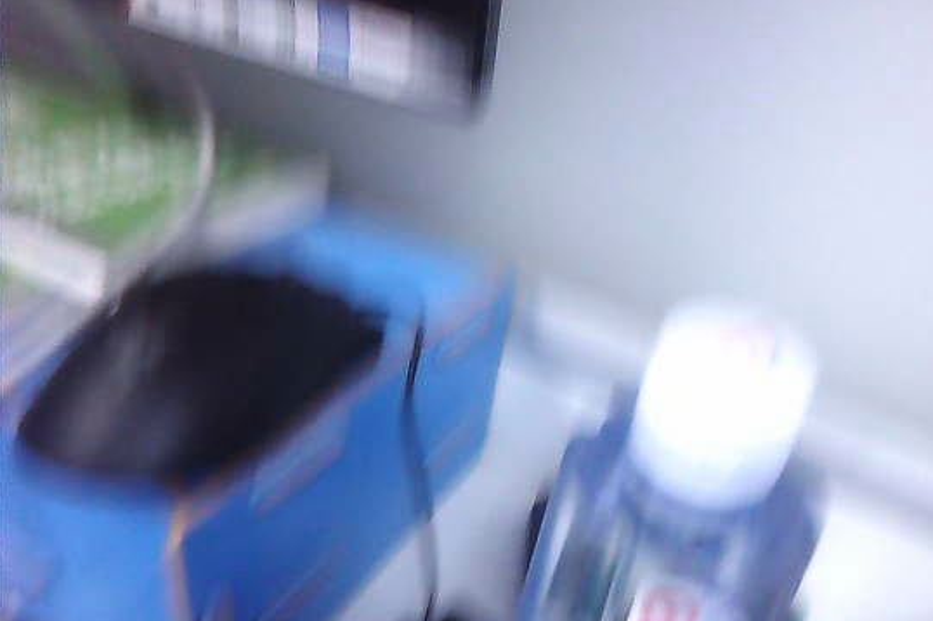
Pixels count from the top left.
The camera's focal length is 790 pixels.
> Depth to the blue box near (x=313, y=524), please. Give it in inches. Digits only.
11.4
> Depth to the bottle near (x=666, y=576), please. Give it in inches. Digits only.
6.2
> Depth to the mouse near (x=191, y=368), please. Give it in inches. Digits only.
9.6
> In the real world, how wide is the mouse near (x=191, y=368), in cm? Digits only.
7.1
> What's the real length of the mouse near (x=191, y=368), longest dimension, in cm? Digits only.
10.0
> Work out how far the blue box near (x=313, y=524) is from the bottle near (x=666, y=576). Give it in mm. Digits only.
174
